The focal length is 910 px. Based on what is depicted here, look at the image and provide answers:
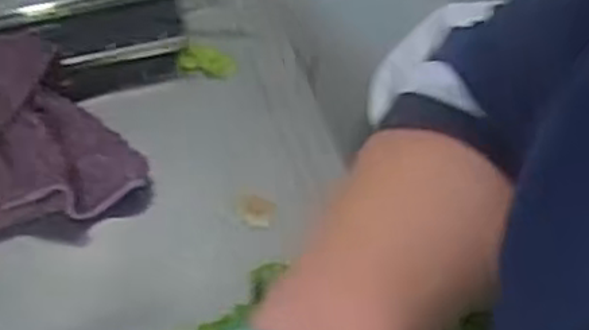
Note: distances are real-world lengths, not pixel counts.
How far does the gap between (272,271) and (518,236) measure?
0.275 m

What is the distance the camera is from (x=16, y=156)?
614 millimetres

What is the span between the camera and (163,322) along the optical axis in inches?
49.04

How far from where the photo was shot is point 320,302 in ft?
1.094

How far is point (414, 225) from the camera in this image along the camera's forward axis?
335 mm

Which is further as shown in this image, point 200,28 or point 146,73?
point 200,28

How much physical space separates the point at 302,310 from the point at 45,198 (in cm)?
30.8

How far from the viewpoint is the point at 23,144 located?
618 mm

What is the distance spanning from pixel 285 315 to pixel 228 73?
415 millimetres

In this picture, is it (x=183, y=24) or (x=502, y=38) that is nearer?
(x=502, y=38)

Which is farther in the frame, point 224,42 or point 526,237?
point 224,42

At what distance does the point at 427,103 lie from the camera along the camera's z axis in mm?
375

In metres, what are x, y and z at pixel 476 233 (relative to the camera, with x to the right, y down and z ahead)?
(0.067, 0.025, 0.337)

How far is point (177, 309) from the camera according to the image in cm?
122.7

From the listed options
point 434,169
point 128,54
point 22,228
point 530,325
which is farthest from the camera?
point 128,54

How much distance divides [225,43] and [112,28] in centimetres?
10.0

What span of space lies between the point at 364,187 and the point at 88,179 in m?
0.314

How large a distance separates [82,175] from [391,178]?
1.056 ft

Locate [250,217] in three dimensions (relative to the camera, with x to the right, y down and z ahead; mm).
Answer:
(-30, 35, 607)

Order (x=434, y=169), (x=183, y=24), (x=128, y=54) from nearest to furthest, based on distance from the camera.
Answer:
(x=434, y=169) → (x=128, y=54) → (x=183, y=24)

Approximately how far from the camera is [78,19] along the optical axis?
2.510 ft

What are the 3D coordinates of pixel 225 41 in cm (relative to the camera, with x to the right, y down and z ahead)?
(-6.1, -11.0, 79.7)

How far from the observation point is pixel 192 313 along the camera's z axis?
1239mm
